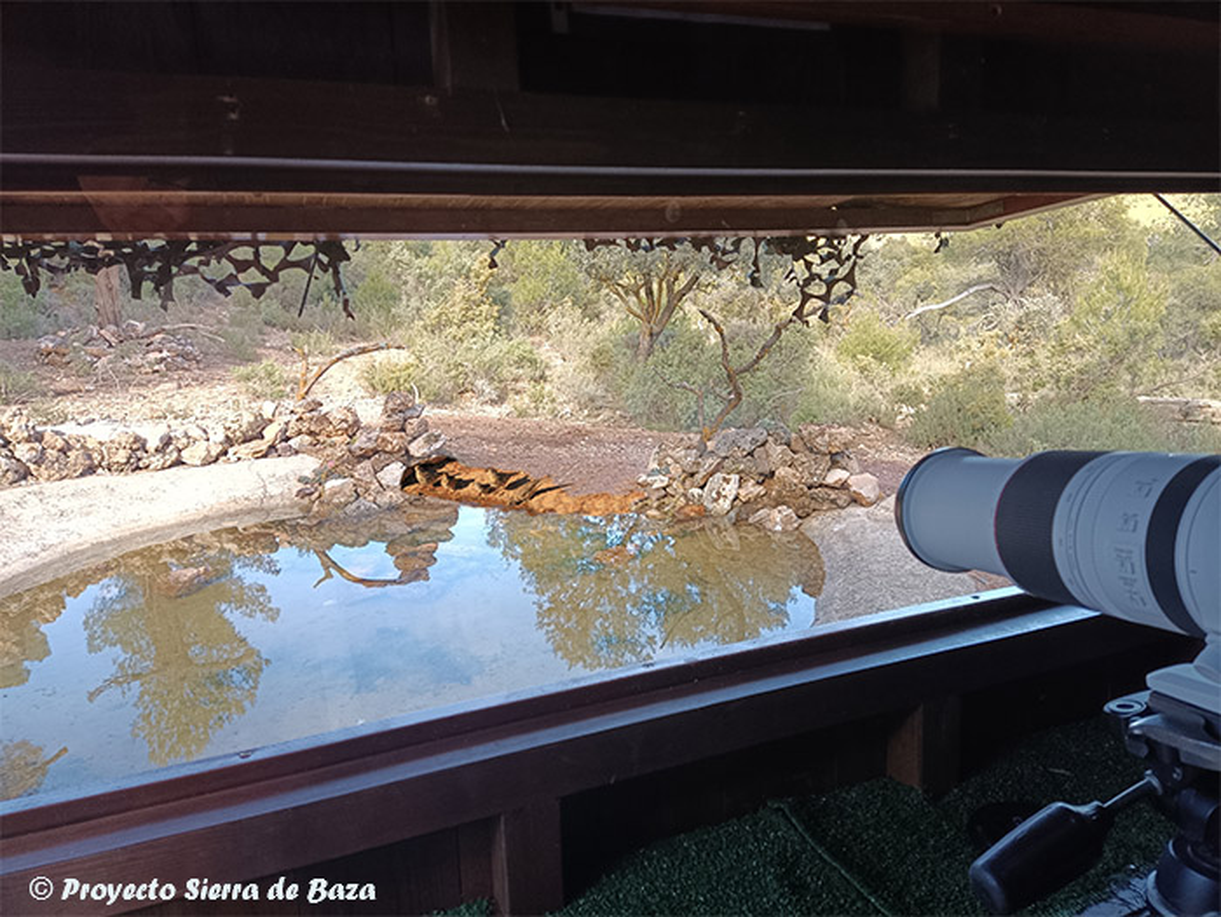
- Which is nearest the camera out of the black lens ring at column 1167, row 541 and the wooden plank at column 927, row 747?
- the black lens ring
- Which is nearest the camera out of the spot at pixel column 121, row 114 and the spot at pixel column 1084, row 114?
- the spot at pixel column 121, row 114
- Please estimate how far the wooden plank at column 927, row 747 lies from the black lens ring at column 1167, row 541.
- 373 millimeters
- Find the distance between the spot at pixel column 1180, row 577 and the camera.
- 727 millimeters
- Depth of the spot at pixel column 203, row 105 from the viewer?
- 785 millimeters
- Could you tell me how far apart the spot at pixel column 203, row 105 and the spot at pixel column 1180, row 577 really are?
- 786 millimeters
